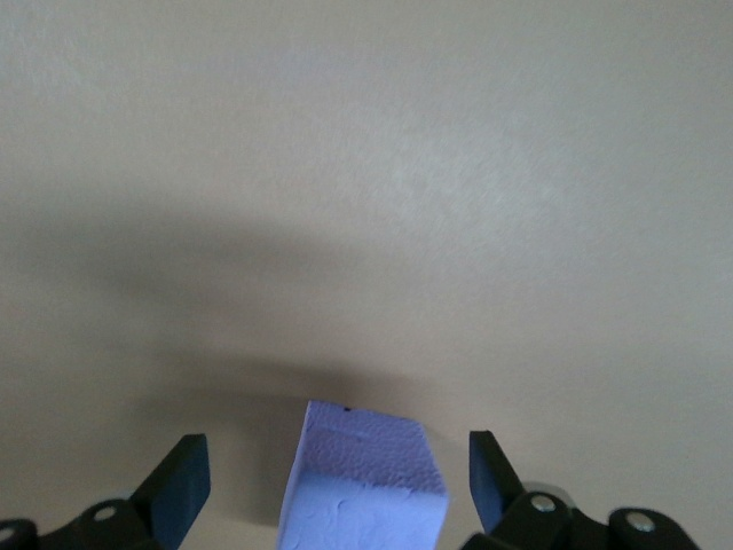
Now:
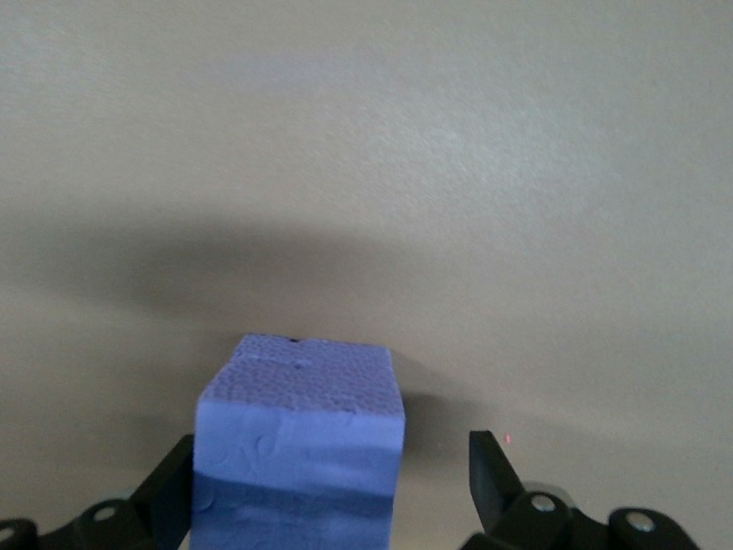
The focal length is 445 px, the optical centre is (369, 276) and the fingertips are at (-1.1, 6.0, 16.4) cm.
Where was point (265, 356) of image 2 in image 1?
[332, 427]
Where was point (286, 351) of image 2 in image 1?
[346, 421]
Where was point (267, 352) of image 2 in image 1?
[333, 422]
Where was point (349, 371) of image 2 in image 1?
[399, 447]
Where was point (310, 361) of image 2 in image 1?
[367, 434]
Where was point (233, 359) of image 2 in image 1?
[309, 430]
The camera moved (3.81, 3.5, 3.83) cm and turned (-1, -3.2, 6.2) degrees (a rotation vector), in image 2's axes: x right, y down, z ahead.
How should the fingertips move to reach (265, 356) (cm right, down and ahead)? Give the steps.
Same point in image 1: (332, 427)
Lens distortion: small
Without the rotation = (332, 427) rotated by (1, 3.2, -6.2) degrees = (373, 420)
Shift in x = 373 - 265 = 108 px
Pixels from centre = 373 - 369 = 4 px
Depth = (focal length × move right - pixels from centre × move ahead) / shift = (445 × 3.81 - 4 × 3.83) / 108 = (1695.45 - 15.32) / 108 = 1680.13 / 108 = 15.6 cm
Right of the camera = (x - centre x) × depth / focal length = (265 - 369) × 15.6 / 445 = -3.6 cm
Down from the camera = (y - centre y) × depth / focal length = (356 - 276) × 15.6 / 445 = 2.8 cm
Offset = (right, down, depth) - fingertips = (-3.6, 2.8, 15.6) - (-1.1, 6.0, 16.4) = (-2.5, -3.2, -0.8) cm
Between the fingers? no
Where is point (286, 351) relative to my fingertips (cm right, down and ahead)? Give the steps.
Same point in image 1: (346, 421)
Lens distortion: small
Without the rotation = (346, 421) rotated by (1, 3.2, -6.2) degrees = (386, 413)
Shift in x = 386 - 286 = 100 px
Pixels from centre = 386 - 369 = 17 px
Depth = (focal length × move right - pixels from centre × move ahead) / shift = (445 × 3.81 - 17 × 3.83) / 100 = (1695.45 - 65.11) / 100 = 1630.34 / 100 = 16.3 cm
Right of the camera = (x - centre x) × depth / focal length = (286 - 369) × 16.3 / 445 = -3.0 cm
Down from the camera = (y - centre y) × depth / focal length = (351 - 276) × 16.3 / 445 = 2.7 cm
Offset = (right, down, depth) - fingertips = (-3.0, 2.7, 16.3) - (-1.1, 6.0, 16.4) = (-1.9, -3.3, -0.1) cm
Between the fingers? no
